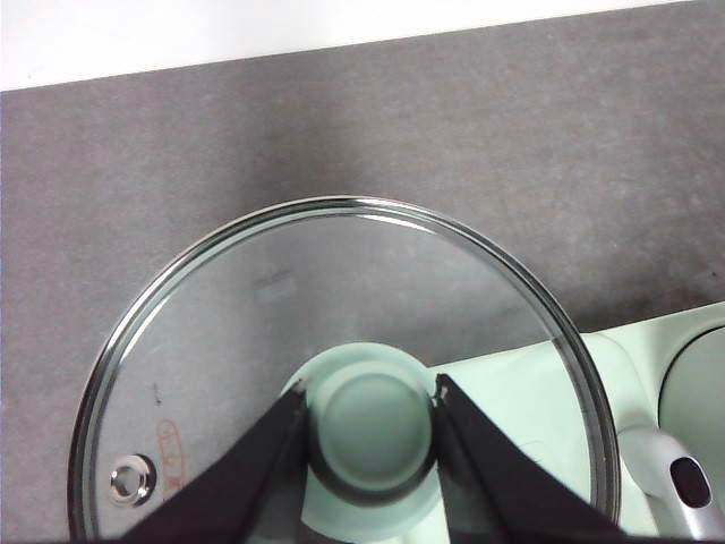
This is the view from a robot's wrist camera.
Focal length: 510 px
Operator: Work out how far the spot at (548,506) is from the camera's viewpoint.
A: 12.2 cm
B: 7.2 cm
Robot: B: 7.2 cm
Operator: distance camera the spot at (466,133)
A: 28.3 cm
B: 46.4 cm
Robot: B: 46.4 cm
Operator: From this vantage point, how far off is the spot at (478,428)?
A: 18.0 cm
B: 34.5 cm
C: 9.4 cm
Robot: C: 9.4 cm
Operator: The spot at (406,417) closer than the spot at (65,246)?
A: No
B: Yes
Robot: B: Yes
